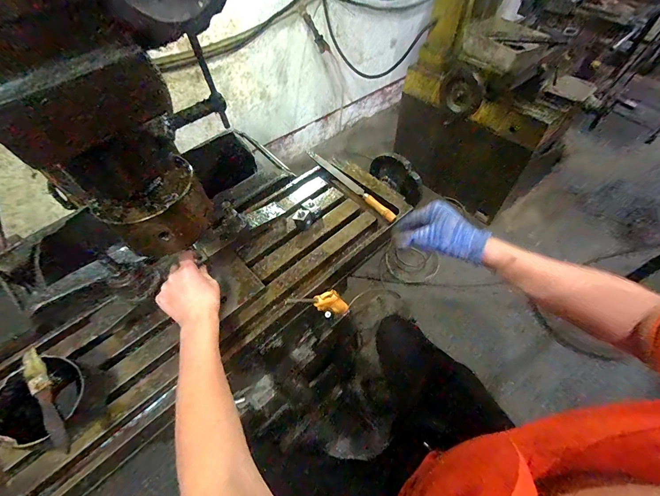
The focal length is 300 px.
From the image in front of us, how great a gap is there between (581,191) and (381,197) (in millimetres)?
1719

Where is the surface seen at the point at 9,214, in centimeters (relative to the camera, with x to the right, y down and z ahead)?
(-144.3, -15.1, 134.9)

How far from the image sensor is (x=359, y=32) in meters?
1.933

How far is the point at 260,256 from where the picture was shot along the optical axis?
22.10 inches

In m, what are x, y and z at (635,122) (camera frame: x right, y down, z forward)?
(1.300, -0.533, 1.272)

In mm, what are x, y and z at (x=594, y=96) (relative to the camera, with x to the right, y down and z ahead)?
(1075, -616, 1217)

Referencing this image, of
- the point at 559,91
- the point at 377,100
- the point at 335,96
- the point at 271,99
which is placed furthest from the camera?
the point at 377,100

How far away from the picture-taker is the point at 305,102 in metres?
1.976

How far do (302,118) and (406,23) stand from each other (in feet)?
3.216

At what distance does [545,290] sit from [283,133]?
190.6 cm

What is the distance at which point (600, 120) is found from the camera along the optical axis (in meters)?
1.300

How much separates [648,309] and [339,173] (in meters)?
0.539

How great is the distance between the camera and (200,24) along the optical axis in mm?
237

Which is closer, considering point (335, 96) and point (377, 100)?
point (335, 96)

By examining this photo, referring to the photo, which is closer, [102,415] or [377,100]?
[102,415]

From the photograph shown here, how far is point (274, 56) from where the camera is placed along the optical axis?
1615mm

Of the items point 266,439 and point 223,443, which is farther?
point 266,439

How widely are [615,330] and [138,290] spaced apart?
638 mm

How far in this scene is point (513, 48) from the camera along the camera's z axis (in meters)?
0.972

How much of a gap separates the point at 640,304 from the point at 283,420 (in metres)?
0.567

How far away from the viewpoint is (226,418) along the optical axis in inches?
11.86

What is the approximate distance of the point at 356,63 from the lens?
6.819 ft

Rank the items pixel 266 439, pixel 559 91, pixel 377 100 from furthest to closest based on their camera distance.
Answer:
pixel 377 100 > pixel 559 91 > pixel 266 439
